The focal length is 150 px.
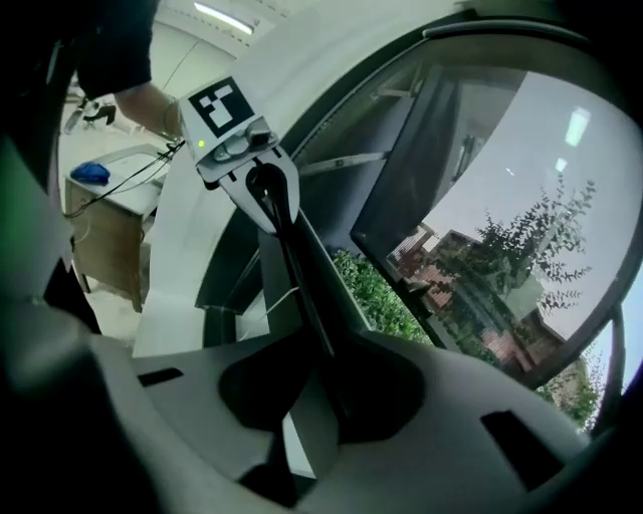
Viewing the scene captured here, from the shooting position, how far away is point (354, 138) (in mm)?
374

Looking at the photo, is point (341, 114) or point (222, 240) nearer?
point (341, 114)

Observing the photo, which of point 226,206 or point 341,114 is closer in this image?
point 341,114

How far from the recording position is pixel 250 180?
171 mm

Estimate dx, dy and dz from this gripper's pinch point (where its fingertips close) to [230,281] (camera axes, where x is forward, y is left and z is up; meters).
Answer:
(0.488, 0.389, -0.068)

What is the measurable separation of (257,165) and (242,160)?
2.3cm

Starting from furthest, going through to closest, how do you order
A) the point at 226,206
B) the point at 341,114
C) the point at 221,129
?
the point at 226,206, the point at 341,114, the point at 221,129

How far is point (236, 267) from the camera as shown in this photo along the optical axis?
1.858 feet

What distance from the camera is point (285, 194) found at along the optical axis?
19.1cm

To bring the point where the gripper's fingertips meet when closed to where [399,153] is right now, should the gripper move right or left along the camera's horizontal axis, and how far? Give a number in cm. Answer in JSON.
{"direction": "right", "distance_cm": 25.9}

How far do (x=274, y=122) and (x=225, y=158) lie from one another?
0.320m

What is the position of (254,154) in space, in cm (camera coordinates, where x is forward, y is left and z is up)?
(15.4, 8.0, 11.9)

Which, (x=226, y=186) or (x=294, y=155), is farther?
(x=294, y=155)

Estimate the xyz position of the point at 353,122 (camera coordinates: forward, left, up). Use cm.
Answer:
(33.8, -8.5, 36.0)

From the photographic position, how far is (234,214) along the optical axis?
44.4 centimetres

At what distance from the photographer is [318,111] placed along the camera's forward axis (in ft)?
1.038

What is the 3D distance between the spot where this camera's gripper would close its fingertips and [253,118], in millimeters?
206

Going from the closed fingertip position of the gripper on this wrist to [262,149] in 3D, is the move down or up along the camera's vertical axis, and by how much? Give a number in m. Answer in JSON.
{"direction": "up", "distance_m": 0.180}

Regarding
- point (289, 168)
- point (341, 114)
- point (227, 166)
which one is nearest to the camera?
point (227, 166)

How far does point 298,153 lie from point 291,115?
4.86 inches

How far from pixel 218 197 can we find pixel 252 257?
0.254m

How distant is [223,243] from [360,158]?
543 millimetres

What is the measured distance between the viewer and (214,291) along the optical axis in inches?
23.38

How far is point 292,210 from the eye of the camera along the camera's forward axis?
199 mm

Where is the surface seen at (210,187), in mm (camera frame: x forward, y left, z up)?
(155, 138, 82)

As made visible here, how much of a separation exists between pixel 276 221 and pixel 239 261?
1.466 ft

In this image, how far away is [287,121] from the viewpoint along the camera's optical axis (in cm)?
33.8
